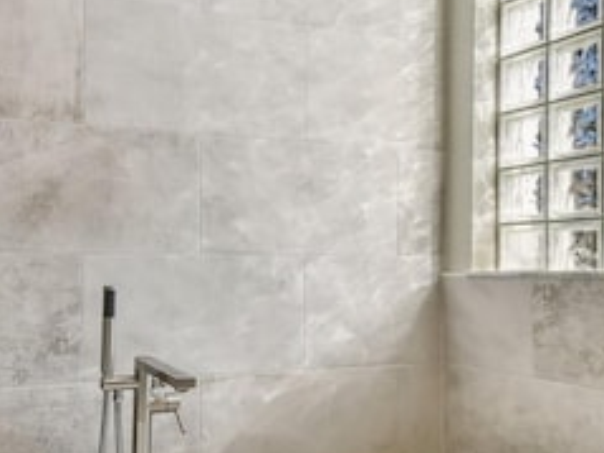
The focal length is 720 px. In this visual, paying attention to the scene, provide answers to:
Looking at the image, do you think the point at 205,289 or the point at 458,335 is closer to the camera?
the point at 205,289

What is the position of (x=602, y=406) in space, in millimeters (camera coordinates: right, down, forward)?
(636, 399, 1739)

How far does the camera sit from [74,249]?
5.08ft

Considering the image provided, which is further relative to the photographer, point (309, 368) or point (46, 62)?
point (309, 368)

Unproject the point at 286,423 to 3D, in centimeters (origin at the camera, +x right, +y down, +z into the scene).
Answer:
(-5, 50, 184)

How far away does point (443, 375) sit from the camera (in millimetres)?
2117

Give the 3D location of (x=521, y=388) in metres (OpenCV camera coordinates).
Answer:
(0.52, 0.40, 1.92)

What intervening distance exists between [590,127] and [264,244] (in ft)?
2.70

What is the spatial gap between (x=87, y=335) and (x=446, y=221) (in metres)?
1.07

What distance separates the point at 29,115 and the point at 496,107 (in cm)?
127

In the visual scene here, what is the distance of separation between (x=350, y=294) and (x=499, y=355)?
1.32ft

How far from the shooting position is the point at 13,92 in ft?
4.89

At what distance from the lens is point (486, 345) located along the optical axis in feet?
6.60

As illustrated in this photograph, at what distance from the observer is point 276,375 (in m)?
1.83

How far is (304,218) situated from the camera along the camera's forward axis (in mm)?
1886

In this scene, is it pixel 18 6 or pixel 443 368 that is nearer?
pixel 18 6

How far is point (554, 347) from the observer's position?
184 cm

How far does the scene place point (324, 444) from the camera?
74.8 inches

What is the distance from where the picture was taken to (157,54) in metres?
1.68

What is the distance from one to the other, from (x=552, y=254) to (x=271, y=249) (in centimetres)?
72

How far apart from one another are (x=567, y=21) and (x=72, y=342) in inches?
56.5
